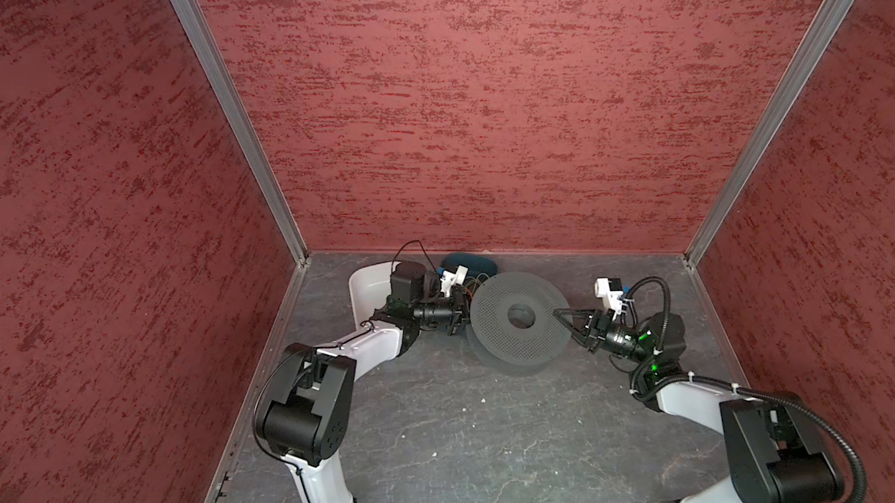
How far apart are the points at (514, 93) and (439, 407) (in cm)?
71.3
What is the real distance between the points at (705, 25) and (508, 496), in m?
0.995
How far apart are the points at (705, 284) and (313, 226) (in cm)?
117.4
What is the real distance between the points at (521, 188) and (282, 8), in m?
0.628
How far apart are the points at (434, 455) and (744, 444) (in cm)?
59.1
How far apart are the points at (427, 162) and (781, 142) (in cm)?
81.2
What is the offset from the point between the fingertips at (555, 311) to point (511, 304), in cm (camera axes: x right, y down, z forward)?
-8.6, -1.3, -0.5
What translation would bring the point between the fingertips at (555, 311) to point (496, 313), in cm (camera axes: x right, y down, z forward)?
-11.6, 0.3, -2.2
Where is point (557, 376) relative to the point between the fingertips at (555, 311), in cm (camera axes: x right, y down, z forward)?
4.0, 16.4, 18.6
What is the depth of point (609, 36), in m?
0.799
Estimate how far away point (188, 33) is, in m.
0.788
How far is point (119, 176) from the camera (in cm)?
64.2
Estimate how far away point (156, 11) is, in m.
0.716
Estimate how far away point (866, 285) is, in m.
0.715
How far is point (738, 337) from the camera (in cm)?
107.2
